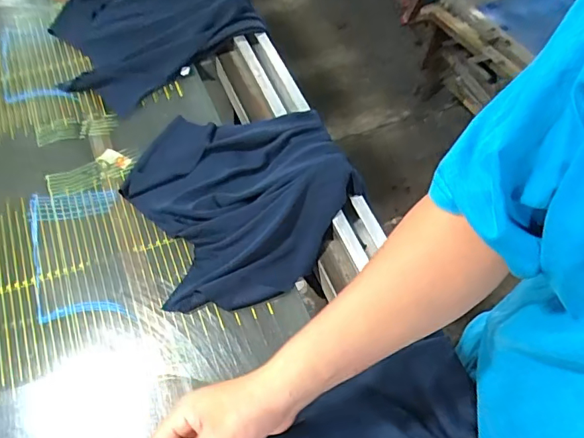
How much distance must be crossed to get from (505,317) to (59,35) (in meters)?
0.817

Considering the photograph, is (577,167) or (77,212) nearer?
(577,167)

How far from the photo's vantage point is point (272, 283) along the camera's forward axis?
58.6 centimetres

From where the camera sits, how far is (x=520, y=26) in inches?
59.72

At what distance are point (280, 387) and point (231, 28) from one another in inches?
23.48

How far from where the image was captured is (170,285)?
581 millimetres

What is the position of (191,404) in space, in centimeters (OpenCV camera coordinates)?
(-8.9, 16.3, 41.0)

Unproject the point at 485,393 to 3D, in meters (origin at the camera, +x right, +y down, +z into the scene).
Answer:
(0.176, 0.162, 0.453)

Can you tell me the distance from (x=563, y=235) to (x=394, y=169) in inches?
56.78

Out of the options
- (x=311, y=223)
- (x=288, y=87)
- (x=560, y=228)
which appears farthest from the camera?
(x=288, y=87)

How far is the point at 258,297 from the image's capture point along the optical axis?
57.5 cm

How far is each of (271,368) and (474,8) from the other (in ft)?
4.847

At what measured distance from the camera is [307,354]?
40.4 centimetres

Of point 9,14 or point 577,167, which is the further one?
point 9,14

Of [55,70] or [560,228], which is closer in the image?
[560,228]

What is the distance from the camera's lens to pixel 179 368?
1.736 feet

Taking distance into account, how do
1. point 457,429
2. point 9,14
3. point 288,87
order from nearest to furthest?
point 457,429 < point 288,87 < point 9,14

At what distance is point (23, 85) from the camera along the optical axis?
79.2cm

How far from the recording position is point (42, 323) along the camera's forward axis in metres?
0.548

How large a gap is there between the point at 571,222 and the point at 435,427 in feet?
0.839

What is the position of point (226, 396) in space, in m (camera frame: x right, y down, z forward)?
(-0.057, 0.153, 0.405)

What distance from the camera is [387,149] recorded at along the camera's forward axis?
178.1cm

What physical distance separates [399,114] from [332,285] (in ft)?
4.353
